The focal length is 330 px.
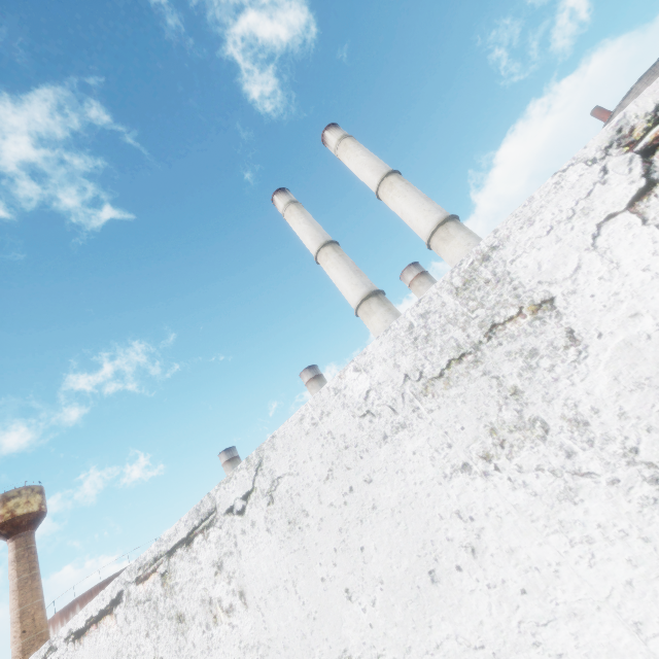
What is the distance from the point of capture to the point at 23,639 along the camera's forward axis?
49.0 m

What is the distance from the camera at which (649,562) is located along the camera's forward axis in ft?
4.09

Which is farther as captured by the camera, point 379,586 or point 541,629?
point 379,586

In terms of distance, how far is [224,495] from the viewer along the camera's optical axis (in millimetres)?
2406

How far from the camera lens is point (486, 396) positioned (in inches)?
63.8

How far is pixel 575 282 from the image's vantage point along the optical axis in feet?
4.94

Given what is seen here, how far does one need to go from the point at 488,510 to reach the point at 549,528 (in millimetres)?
237

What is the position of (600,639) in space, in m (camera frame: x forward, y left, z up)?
(1.28, -1.06, -1.21)

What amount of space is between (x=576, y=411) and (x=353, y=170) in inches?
1133

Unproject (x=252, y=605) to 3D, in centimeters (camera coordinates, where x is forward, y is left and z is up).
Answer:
(213, 50, -179)

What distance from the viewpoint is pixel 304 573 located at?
6.50ft

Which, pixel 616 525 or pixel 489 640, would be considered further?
pixel 489 640

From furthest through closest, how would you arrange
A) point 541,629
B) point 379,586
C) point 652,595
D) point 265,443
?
point 265,443
point 379,586
point 541,629
point 652,595

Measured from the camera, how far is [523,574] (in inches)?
56.6

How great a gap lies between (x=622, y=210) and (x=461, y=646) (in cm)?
210

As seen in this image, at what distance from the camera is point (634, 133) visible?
4.84ft

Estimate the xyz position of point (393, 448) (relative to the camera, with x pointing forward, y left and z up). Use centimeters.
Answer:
(182, -36, -66)

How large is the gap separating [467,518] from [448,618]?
0.47 m

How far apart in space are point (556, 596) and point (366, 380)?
4.06ft

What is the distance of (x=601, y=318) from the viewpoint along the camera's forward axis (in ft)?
4.71

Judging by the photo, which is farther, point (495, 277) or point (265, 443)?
point (265, 443)

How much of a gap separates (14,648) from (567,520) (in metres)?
81.1

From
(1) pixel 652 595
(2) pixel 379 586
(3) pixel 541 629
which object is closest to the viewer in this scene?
(1) pixel 652 595
